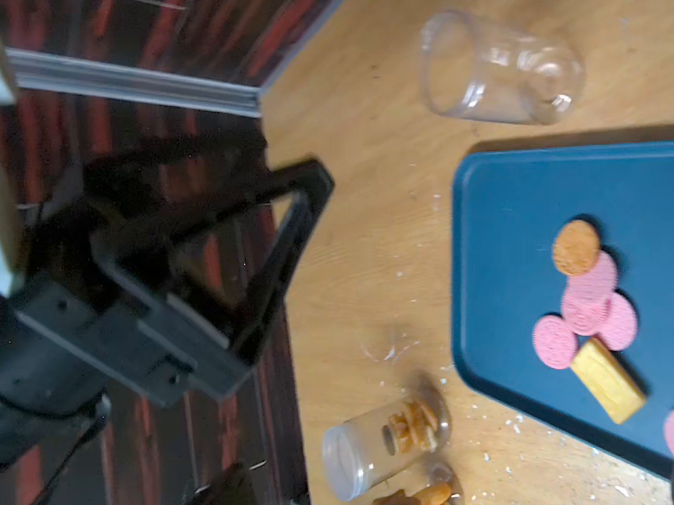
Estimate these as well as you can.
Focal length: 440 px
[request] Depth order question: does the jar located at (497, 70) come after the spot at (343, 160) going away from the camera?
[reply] No
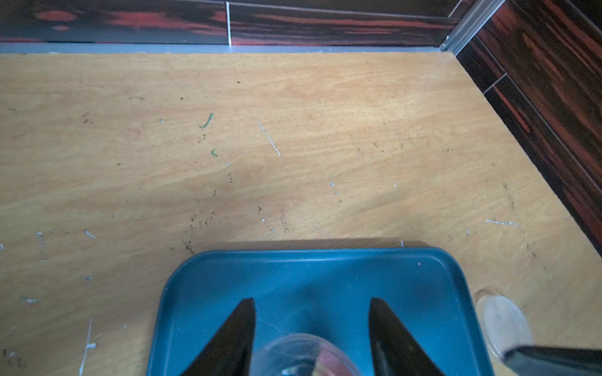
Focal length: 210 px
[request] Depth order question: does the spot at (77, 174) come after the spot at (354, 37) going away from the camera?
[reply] No
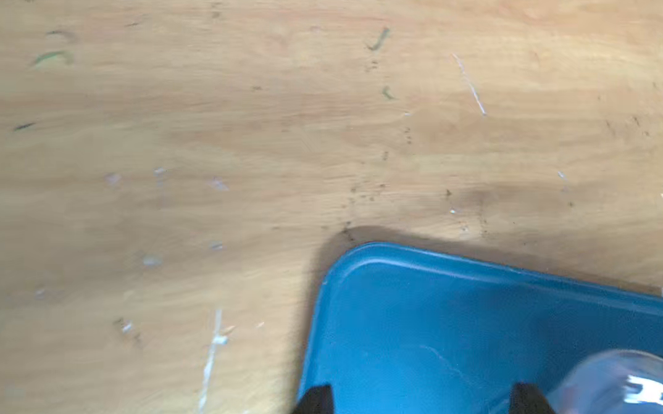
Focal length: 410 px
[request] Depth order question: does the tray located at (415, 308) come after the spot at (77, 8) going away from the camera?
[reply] No
